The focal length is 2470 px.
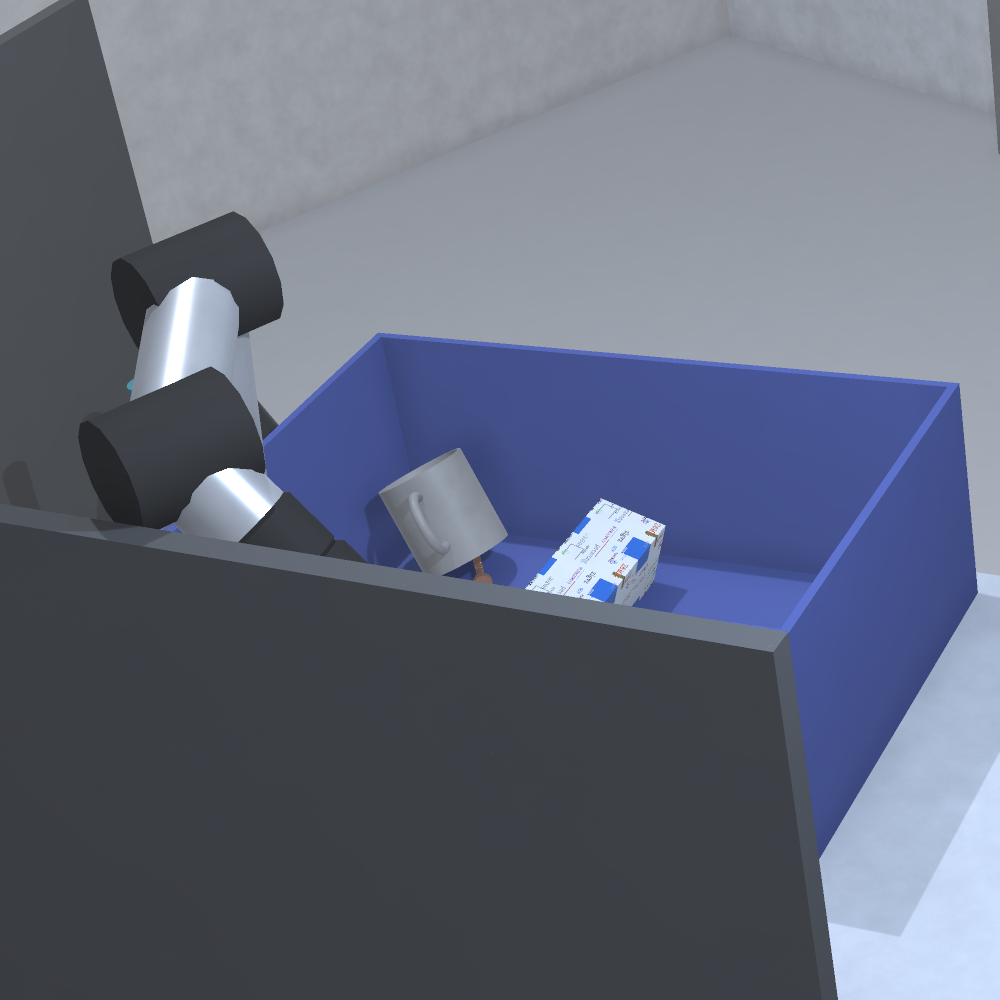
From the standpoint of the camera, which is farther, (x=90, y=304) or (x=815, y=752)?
(x=90, y=304)

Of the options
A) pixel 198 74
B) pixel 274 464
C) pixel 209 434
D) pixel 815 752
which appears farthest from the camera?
pixel 198 74

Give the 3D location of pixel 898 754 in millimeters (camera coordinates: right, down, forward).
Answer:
(336, 214, 2085)

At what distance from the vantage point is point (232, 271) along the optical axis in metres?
1.725

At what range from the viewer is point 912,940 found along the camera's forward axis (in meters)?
1.884

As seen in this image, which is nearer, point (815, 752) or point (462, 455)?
point (815, 752)

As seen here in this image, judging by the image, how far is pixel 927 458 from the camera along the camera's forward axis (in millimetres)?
2110

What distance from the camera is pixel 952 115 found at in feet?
17.182

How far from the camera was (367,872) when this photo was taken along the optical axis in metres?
1.618

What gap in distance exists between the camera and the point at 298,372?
15.474 feet

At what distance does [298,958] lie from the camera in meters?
1.707

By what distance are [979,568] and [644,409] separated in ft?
5.048

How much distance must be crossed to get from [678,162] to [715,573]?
3012mm

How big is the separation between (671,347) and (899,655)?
2.473m

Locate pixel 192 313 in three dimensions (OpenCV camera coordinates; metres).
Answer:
(-0.209, -0.127, 1.684)

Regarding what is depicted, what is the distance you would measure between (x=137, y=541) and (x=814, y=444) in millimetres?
869

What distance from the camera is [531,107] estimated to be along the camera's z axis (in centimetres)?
562.8

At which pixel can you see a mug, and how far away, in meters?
(443,513), 2.382 meters
